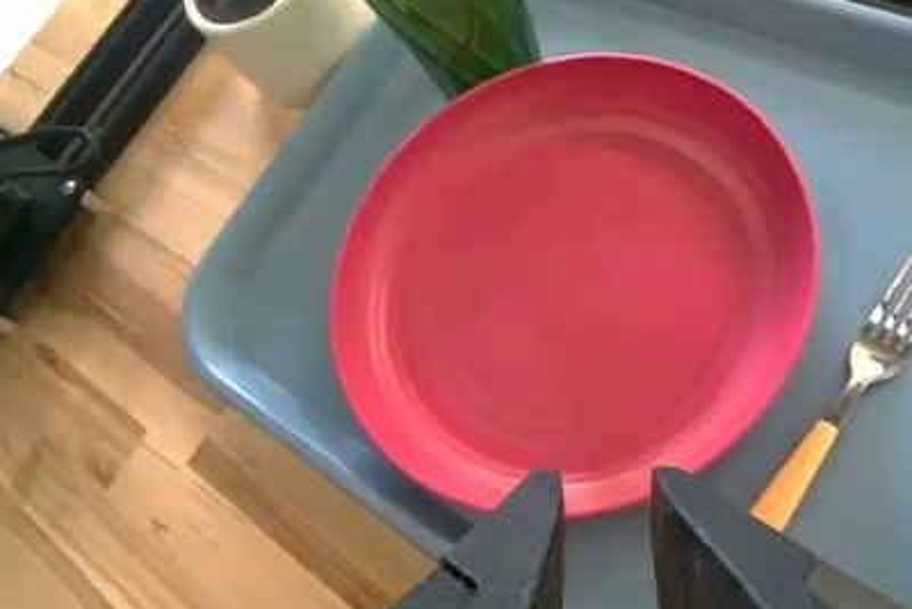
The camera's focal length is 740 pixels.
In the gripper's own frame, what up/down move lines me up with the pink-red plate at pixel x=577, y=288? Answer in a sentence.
The up/down offset of the pink-red plate at pixel x=577, y=288 from the tool axis, in the gripper frame, is 4.2 centimeters down.

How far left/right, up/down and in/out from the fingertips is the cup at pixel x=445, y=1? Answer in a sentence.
I can touch the cup at pixel x=445, y=1 with my fingertips by moving 6.1 centimeters to the left, 10.0 centimeters up and 31.4 centimeters forward.

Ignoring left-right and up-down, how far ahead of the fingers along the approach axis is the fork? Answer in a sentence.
Along the tool axis, the fork sits beyond the tool tip by 23.5 centimeters.

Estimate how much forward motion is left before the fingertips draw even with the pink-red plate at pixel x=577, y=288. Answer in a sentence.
The pink-red plate lies ahead of the gripper tips, along the gripper axis, by 29.2 centimeters.

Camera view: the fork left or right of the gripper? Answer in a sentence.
Horizontally, the fork is offset from the gripper to the right.

